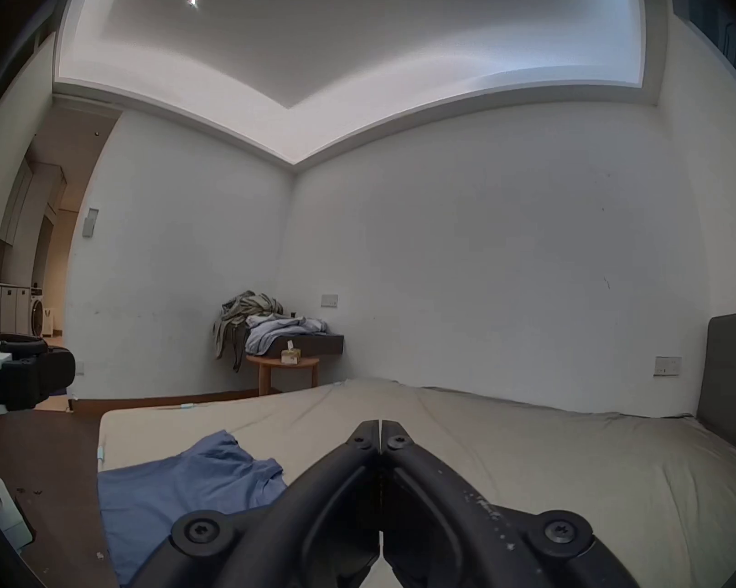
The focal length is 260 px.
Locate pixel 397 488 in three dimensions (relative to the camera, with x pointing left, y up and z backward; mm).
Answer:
(-9, -65, -71)

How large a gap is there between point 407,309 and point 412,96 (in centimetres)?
169.4

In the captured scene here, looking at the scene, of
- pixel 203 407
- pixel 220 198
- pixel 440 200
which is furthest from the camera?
pixel 220 198

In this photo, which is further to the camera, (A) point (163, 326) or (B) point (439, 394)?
(A) point (163, 326)

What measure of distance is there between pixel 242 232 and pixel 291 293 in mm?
724

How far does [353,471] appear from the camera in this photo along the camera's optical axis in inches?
2.75

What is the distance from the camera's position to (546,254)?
3.652 ft

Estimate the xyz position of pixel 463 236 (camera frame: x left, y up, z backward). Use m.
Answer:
(-0.551, 0.339, -1.411)

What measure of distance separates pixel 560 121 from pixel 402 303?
158.2 centimetres

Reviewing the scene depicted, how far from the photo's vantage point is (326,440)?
70.6cm

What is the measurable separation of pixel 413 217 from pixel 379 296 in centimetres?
57.3

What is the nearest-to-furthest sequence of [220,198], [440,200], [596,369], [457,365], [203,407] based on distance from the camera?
1. [203,407]
2. [596,369]
3. [457,365]
4. [440,200]
5. [220,198]

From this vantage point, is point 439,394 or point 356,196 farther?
point 356,196

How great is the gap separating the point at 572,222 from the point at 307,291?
1.976m

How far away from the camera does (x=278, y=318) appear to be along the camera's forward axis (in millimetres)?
1738

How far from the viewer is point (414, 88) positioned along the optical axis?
62.38 inches

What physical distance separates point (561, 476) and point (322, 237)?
2.159m

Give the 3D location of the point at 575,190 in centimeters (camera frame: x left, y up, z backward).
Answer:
(-110.0, 58.4, -102.4)

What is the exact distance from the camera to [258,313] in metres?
1.921

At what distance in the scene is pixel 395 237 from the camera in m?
1.701

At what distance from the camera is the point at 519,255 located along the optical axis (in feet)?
3.953

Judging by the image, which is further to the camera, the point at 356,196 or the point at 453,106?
the point at 356,196

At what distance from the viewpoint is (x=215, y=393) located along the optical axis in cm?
190.5
